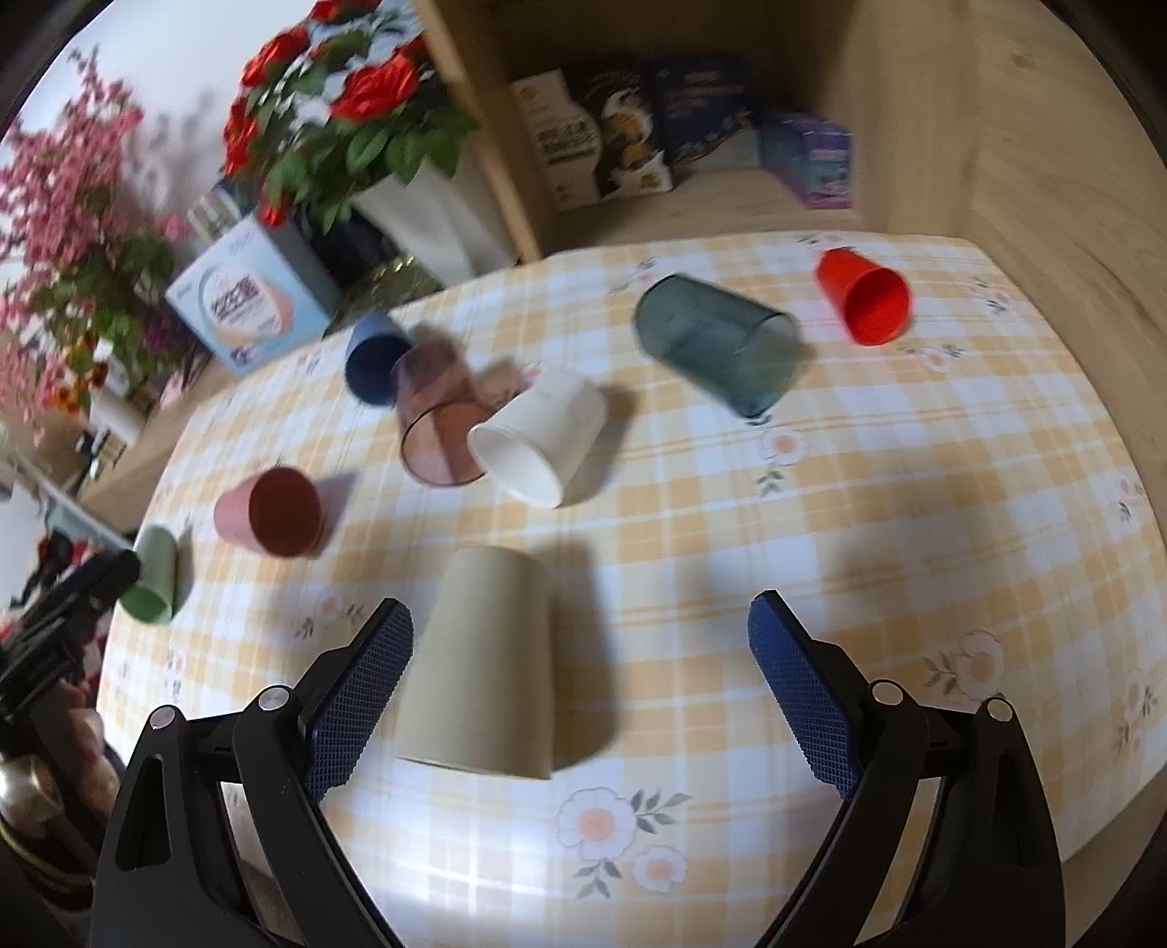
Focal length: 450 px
Sweeping the pink cup at (273, 515) farther from the white cup at (537, 443): fingers go on which side of the pink cup at (273, 515), left or right, in the camera view? right
If something were placed exactly halfway between the white cup at (537, 443) and the pink cup at (273, 515), would it appear to the right of the white cup at (537, 443)? no
With two side-by-side cameras at this spot, which would have the bigger pixel offset between views: the pink cup at (273, 515) or the beige cup at (475, 709)? the beige cup
Moving your eyes upward from the bottom of the picture, which do you hit first: the pink cup at (273, 515) or the beige cup at (475, 709)? the beige cup
